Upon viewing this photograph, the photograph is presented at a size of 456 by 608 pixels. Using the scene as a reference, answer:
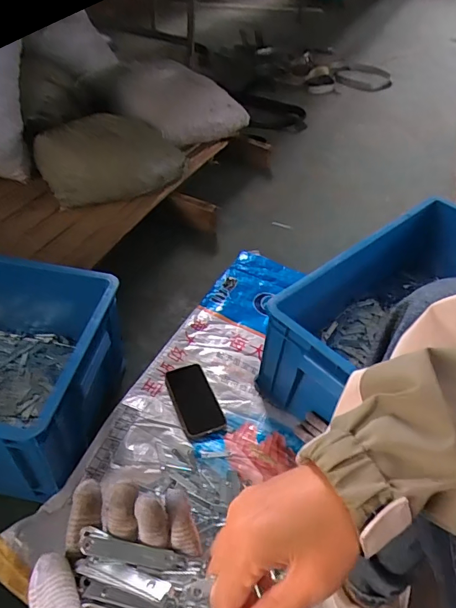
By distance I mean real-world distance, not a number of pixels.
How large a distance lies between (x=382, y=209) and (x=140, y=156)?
2.590ft

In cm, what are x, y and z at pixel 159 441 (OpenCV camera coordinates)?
(-11.7, 23.4, 72.9)

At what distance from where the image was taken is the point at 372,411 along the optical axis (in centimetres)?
24.6

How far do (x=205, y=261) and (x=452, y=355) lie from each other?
884 mm

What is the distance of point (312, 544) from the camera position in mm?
209

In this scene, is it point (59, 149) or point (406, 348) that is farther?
point (59, 149)

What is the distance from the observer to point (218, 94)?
1.325m

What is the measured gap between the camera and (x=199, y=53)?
7.502 ft

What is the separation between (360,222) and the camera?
141.3cm

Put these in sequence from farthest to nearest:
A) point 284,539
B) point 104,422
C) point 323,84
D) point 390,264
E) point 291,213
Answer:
point 323,84 > point 291,213 > point 390,264 > point 104,422 > point 284,539

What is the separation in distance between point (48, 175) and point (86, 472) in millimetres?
757

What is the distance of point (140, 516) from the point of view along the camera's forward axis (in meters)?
0.242

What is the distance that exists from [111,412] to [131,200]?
0.559 metres

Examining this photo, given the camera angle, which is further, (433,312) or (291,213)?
(291,213)

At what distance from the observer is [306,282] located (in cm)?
75.3

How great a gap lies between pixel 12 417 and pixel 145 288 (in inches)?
16.17

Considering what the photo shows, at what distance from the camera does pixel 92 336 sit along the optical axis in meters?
0.613

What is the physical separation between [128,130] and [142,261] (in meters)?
0.387

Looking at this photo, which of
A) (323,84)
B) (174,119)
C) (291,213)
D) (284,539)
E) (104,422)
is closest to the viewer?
(284,539)

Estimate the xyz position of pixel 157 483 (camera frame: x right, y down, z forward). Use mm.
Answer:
(-112, 285, 680)

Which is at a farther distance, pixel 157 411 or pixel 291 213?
pixel 291 213

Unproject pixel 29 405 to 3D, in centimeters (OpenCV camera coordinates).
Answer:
(-33.3, 16.9, 71.8)

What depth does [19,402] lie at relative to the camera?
28.35 inches
